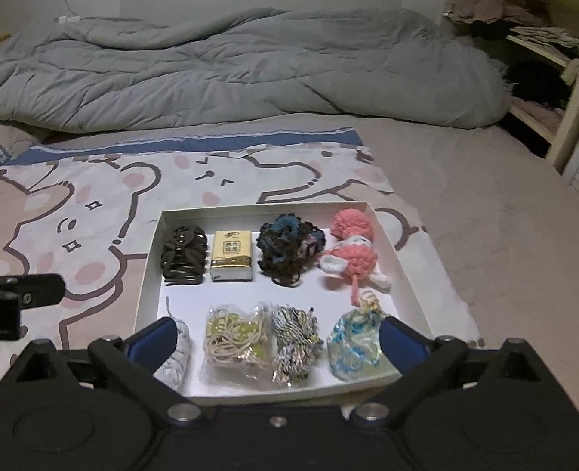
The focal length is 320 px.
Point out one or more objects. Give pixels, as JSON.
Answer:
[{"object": "white tray", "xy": [399, 261]}]

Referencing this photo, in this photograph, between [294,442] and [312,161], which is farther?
[312,161]

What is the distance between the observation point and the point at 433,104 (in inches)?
34.58

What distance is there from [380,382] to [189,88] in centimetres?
79.9

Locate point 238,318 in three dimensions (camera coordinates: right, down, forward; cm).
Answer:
(-5.6, 9.2, 34.6)

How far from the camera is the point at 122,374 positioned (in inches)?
2.49

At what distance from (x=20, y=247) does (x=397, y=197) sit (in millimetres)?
692

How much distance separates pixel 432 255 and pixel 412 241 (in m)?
0.039

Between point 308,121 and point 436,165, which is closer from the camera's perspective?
point 436,165

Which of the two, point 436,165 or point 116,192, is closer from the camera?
point 116,192

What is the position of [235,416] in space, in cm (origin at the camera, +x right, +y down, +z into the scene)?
(-1.0, 3.5, 5.4)

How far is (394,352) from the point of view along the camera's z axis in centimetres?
11.0

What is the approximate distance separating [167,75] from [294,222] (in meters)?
0.659

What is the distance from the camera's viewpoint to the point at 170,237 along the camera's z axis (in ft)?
1.347

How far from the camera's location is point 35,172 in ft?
1.809

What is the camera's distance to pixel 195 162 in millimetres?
621

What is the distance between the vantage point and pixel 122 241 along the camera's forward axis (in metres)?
0.456

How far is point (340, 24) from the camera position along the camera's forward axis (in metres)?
0.957
